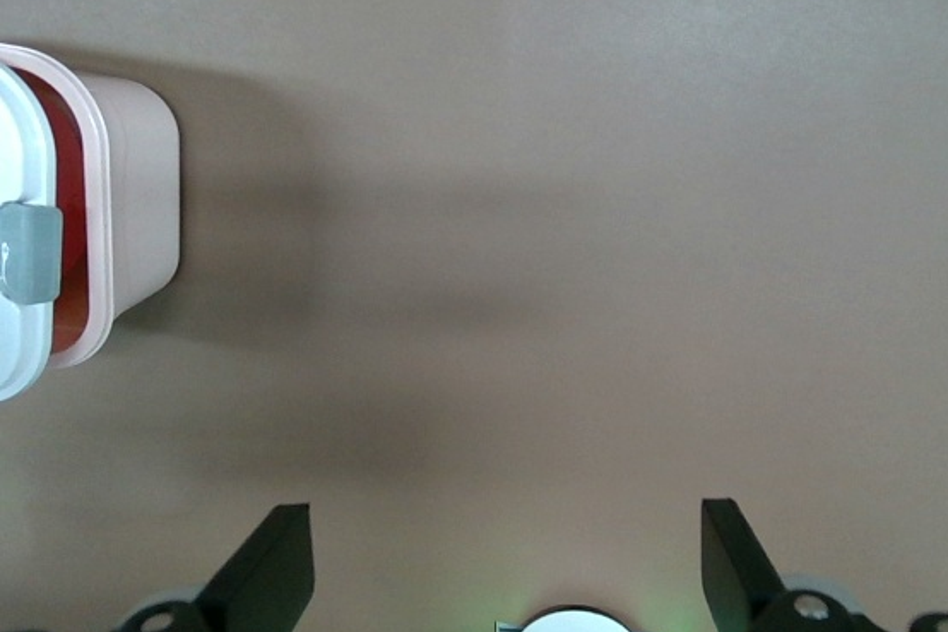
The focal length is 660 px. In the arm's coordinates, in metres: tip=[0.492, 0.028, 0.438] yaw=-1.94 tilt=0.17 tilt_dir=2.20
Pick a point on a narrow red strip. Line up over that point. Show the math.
Narrow red strip: at (69, 225)
Where the gripper would land: (578, 213)
Offset right in the image ≈ -0.347 m
Offset up in the image ≈ 0.018 m
Image right, in the arm's axes = (cos(yaw), sin(yaw)) = (cos(-1.94), sin(-1.94)) = (-0.361, -0.933)
Image up, in the arm's axes = (-sin(yaw), cos(yaw)) = (0.933, -0.361)
Move = offset right · image right + offset up · image up = -0.347 · (-0.361, -0.933) + 0.018 · (0.933, -0.361) = (0.142, 0.317) m
New position = tip + move = (0.492, 0.028) + (0.142, 0.317) = (0.634, 0.345) m
Length of the move = √(0.142² + 0.317²) = 0.347 m
Already lined up (within 0.02 m)? 0.347 ≥ 0.02, so no
